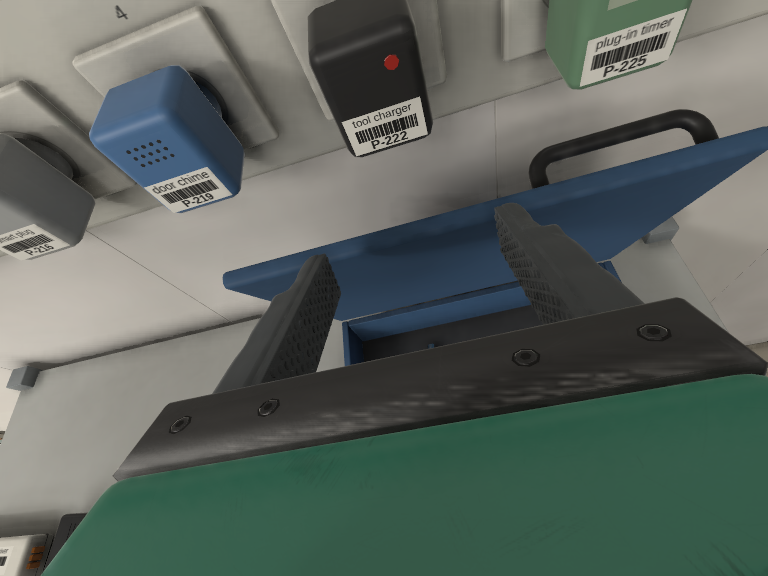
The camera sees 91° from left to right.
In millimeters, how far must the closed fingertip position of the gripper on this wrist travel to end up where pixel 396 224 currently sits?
257

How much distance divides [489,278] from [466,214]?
16.7 centimetres

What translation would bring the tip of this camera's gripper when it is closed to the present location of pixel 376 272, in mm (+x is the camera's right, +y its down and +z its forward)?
(-19, 7, 74)

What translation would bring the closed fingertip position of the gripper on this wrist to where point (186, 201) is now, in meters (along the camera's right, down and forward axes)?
(-0.118, -0.028, 0.013)

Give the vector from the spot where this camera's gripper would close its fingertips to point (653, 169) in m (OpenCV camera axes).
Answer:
(0.120, -0.042, 0.002)

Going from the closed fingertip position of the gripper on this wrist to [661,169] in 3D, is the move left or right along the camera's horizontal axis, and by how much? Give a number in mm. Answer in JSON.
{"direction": "right", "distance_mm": 123}

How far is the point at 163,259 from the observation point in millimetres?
441

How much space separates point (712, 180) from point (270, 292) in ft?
0.89

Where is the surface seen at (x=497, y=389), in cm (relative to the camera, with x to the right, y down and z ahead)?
(1.9, 1.7, 6.2)

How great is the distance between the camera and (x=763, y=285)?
27.94 inches

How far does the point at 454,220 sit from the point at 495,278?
17.6 cm

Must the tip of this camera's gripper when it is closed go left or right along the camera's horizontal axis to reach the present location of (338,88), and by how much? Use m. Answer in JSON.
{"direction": "left", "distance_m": 0.033}

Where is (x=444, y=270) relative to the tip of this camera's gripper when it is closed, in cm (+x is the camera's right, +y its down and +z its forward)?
(3.3, 0.4, 10.7)

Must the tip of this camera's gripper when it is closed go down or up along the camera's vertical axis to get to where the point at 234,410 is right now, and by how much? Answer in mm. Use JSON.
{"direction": "down", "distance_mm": 43}

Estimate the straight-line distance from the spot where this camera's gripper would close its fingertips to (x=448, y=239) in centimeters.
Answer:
4.3

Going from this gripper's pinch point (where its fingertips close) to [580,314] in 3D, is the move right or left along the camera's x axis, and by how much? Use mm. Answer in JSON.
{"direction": "right", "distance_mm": 33}

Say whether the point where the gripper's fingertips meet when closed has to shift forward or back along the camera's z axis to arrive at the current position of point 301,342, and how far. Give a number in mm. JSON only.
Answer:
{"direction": "back", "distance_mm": 49}

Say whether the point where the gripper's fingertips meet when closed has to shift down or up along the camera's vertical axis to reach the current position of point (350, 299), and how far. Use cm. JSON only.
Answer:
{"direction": "down", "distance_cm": 2.7}

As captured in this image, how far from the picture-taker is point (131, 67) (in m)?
0.19

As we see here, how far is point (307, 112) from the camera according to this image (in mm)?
227
